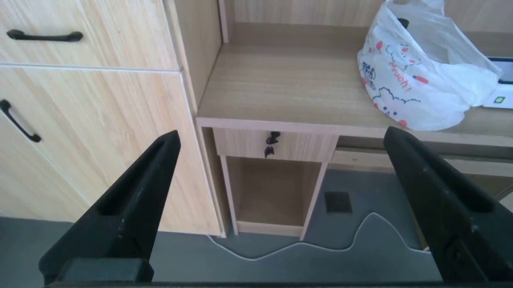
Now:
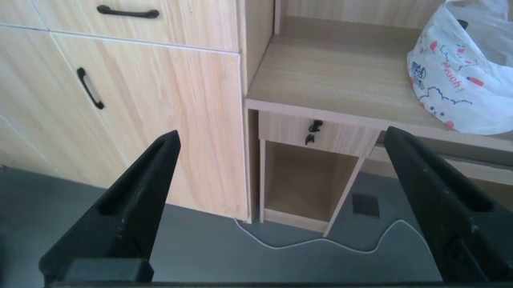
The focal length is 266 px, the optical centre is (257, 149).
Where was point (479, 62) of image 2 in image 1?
[422, 60]
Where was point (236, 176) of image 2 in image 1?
[201, 194]
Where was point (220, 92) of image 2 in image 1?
[167, 113]
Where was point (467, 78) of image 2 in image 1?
[413, 76]
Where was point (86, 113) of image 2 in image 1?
[21, 147]
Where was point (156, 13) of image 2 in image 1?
[79, 35]
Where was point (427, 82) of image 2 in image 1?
[378, 82]
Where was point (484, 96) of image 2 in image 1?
[430, 93]
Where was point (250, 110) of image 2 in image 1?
[203, 128]
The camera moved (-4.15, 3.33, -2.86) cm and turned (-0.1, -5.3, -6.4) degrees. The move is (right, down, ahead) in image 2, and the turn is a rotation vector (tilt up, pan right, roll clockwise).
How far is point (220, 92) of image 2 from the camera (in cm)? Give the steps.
Match in image 1: (167, 113)
Lens distortion: small
With the camera's turn undone = (167, 113) rotated by (0.1, 5.3, 6.4) degrees = (198, 105)
Parallax in x = 198 - 220 = -22 px
Pixels from centre = 198 - 257 = -59 px
Depth = (focal length · move right - pixels from centre · move ahead) / parallax = (266 · (-4.15) - (-59) · (-2.86)) / (-22) = (-1103.9 - 168.74) / (-22) = -1272.64 / (-22) = 57.8 cm
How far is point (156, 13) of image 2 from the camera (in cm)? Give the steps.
Match in image 1: (79, 35)
Lens distortion: small
With the camera's turn undone = (79, 35) rotated by (0.1, 5.3, 6.4) degrees = (125, 24)
Parallax in x = 125 - 156 = -31 px
Pixels from centre = 125 - 257 = -132 px
Depth = (focal length · move right - pixels from centre · move ahead) / parallax = (266 · (-4.15) - (-132) · (-2.86)) / (-31) = (-1103.9 - 377.52) / (-31) = -1481.42 / (-31) = 47.8 cm
